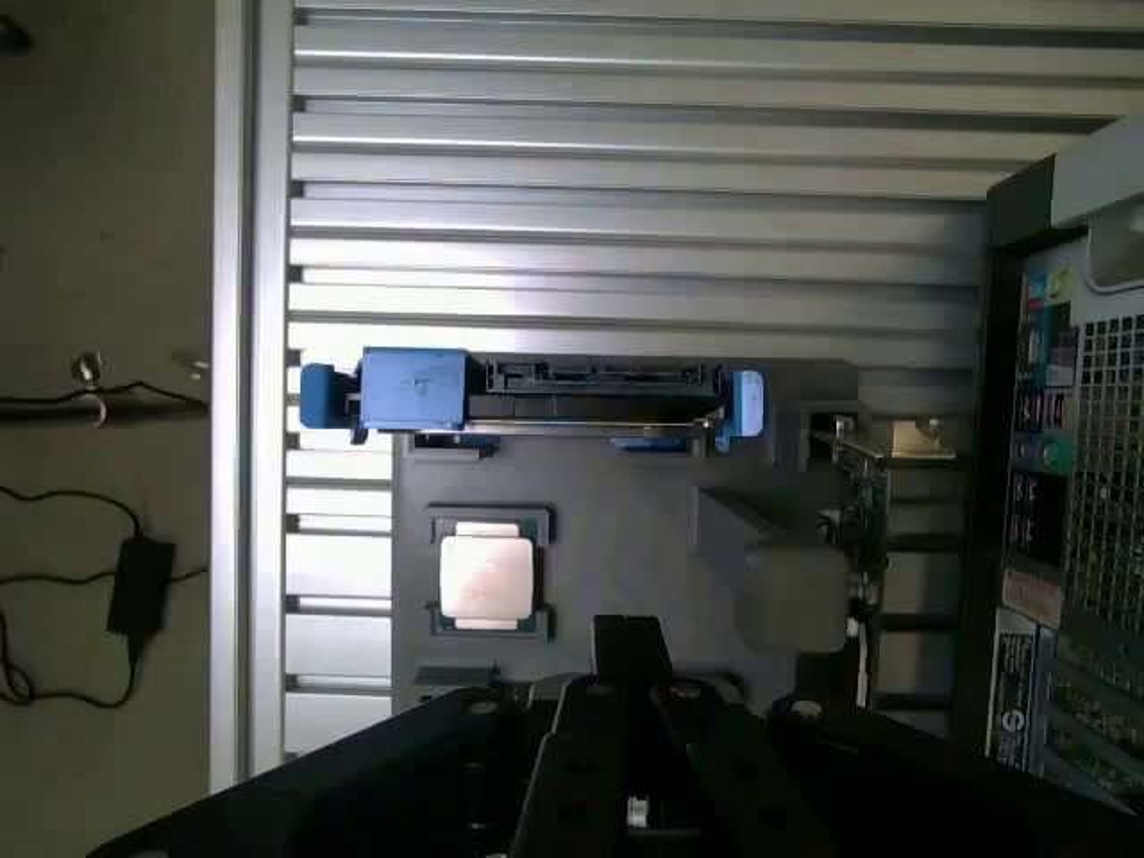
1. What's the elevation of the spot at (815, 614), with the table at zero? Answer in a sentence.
It's 0.14 meters up.
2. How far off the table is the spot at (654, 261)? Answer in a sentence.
Its height is 0.00 meters.
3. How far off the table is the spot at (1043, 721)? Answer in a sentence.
Its height is 0.02 meters.
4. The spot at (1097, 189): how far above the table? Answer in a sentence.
Its height is 0.08 meters.
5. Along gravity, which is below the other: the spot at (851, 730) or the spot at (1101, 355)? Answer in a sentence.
It's the spot at (1101, 355).
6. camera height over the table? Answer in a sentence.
The camera is at 0.33 meters.
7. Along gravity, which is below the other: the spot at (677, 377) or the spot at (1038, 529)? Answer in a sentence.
The spot at (1038, 529) is lower.
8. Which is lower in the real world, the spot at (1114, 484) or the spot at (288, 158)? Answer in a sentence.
It's the spot at (288, 158).
